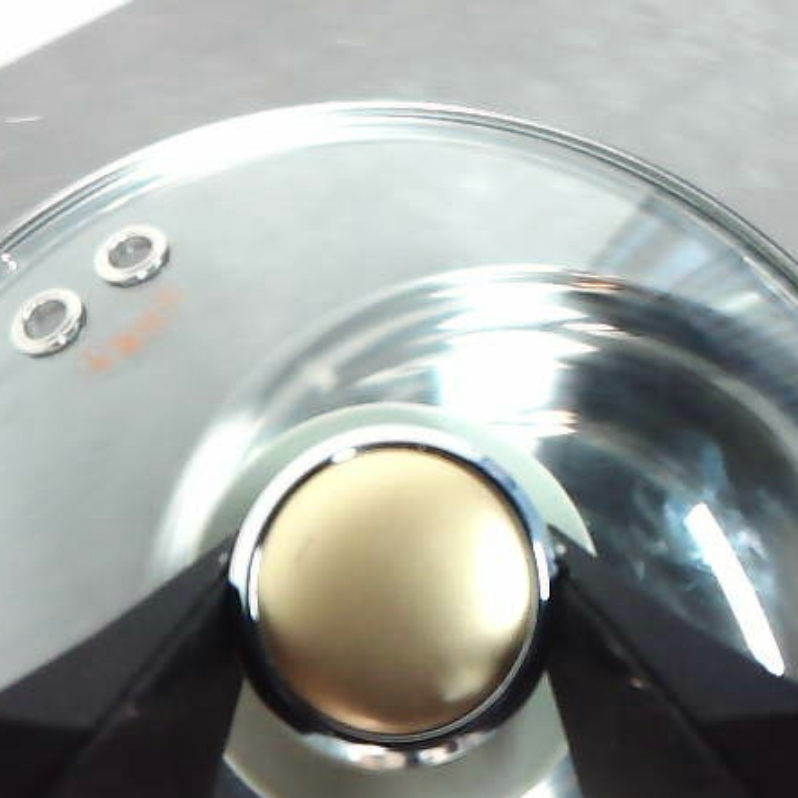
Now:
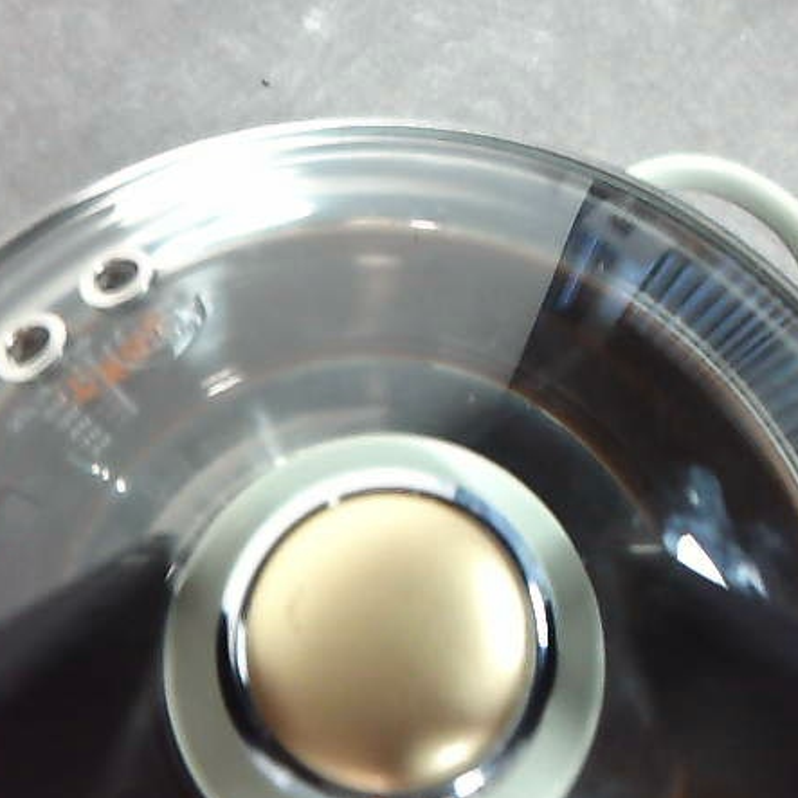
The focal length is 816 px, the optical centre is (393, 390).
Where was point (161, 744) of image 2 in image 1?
moved
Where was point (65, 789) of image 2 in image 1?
on the gripper
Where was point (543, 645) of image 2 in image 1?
moved
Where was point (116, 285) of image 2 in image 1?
moved
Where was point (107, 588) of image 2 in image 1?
on the gripper
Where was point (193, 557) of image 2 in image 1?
moved
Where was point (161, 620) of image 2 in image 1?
on the gripper
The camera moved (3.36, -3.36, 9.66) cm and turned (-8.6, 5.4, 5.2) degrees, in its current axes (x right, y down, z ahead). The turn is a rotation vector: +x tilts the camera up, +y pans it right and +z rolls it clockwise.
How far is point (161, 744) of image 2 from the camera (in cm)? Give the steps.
Match in image 1: it moved, so can't triangulate
Depth by eye ≈ 11.7 cm
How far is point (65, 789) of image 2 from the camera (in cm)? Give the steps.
Match in image 1: it moves with the camera, so can't triangulate
Depth by eye ≈ 9.7 cm
